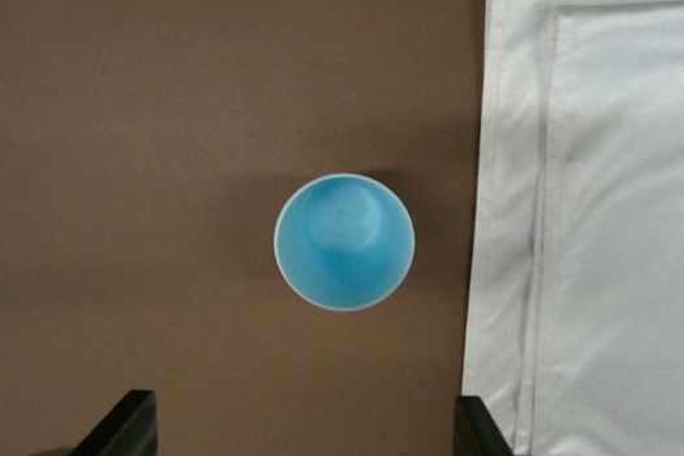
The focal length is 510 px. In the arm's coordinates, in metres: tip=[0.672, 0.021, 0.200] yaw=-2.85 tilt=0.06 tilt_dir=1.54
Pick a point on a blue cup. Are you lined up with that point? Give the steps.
Blue cup: at (343, 237)
Where the gripper would land: (324, 304)
Gap right in the picture ~ 0.012 m
Gap up in the picture ~ 0.025 m
Picture right, in the arm's axes = (cos(yaw), sin(yaw)) = (cos(-2.85), sin(-2.85)) = (-0.958, -0.287)
Picture up, in the arm's axes = (-sin(yaw), cos(yaw)) = (0.287, -0.958)
Move = gap right * picture right + gap up * picture up = 0.012 * (-0.958, -0.287) + 0.025 * (0.287, -0.958) = (-0.004, -0.027) m
New position = tip + move = (0.672, 0.021) + (-0.004, -0.027) = (0.668, -0.006) m
Length of the move = sqrt((-0.004)**2 + (-0.027)**2) = 0.027 m
Lined up (within 0.02 m)? 0.027 >= 0.02, so no
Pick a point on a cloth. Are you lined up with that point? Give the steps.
Cloth: at (609, 351)
Where the gripper would land: (324, 304)
Gap right in the picture ~ 0.205 m
Gap up in the picture ~ -0.066 m
Picture right, in the arm's axes = (cos(yaw), sin(yaw)) = (cos(-2.85), sin(-2.85)) = (-0.958, -0.287)
Picture up, in the arm's axes = (-sin(yaw), cos(yaw)) = (0.287, -0.958)
Move = gap right * picture right + gap up * picture up = 0.205 * (-0.958, -0.287) + (-0.066) * (0.287, -0.958) = (-0.215, 0.004) m
New position = tip + move = (0.672, 0.021) + (-0.215, 0.004) = (0.457, 0.025) m
Length of the move = sqrt((-0.215)**2 + 0.004**2) = 0.215 m
Lined up (within 0.02 m)? 0.215 >= 0.02, so no
